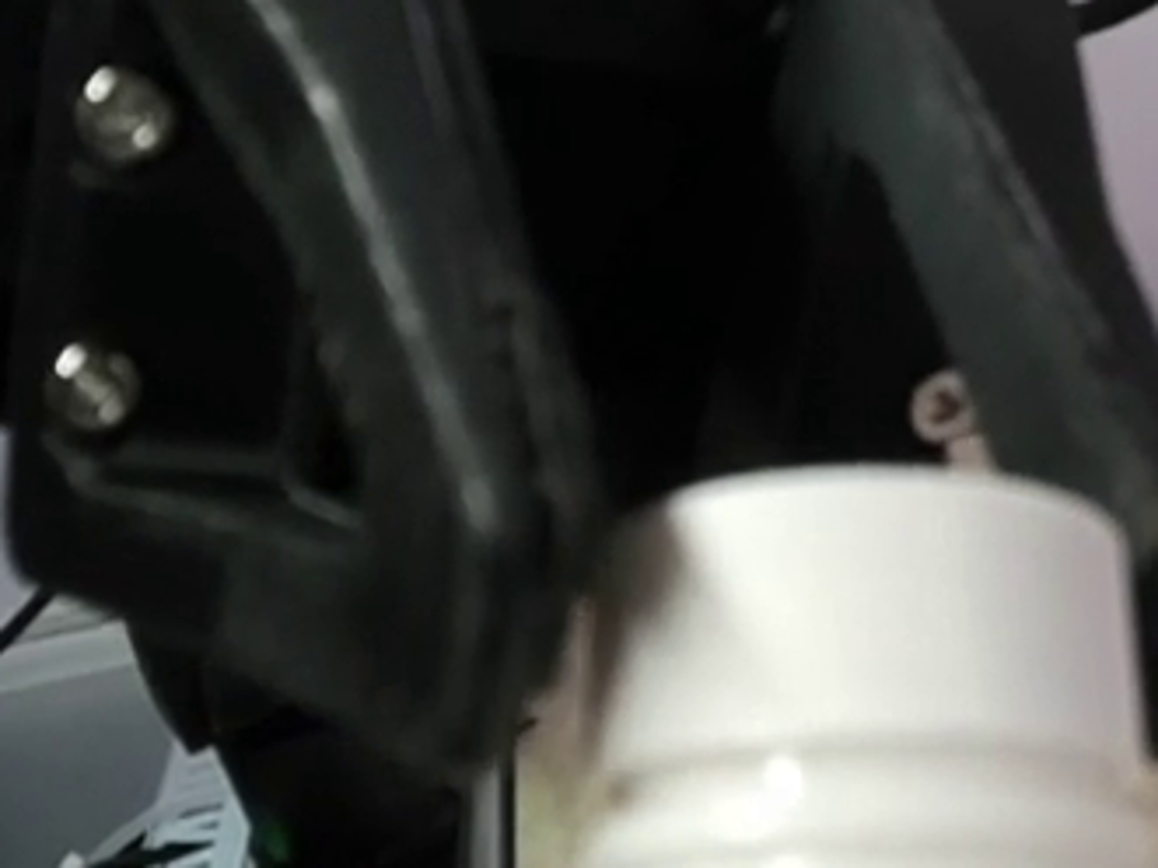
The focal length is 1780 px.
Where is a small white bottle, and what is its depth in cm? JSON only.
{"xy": [869, 743], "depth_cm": 7.6}
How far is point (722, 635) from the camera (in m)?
0.080
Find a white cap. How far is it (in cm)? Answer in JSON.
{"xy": [837, 603], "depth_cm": 8.0}
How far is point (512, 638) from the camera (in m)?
0.079
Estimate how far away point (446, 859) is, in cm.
52.8
